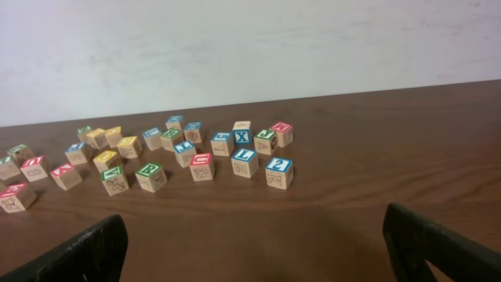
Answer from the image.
Prompt: What is the remaining forward travel for the fingers to reach the green block located at (150,168), in mm?
Response: approximately 256 millimetres

Prompt: The green block located at (150,168), relative to the gripper: left side or right side?
Response: left

